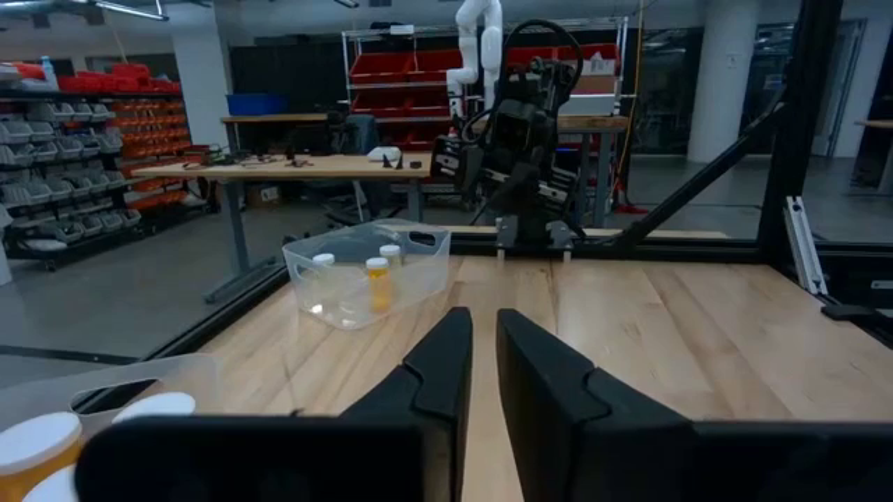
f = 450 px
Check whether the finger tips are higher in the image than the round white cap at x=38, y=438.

yes

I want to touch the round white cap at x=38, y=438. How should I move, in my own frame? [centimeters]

24.5 cm to the left, then 13.0 cm down, then 10.7 cm forward

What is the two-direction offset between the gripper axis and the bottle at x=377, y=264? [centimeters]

9.9 cm to the left, then 14.2 cm down

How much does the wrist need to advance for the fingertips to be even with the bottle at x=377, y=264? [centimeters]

roughly 41.5 cm

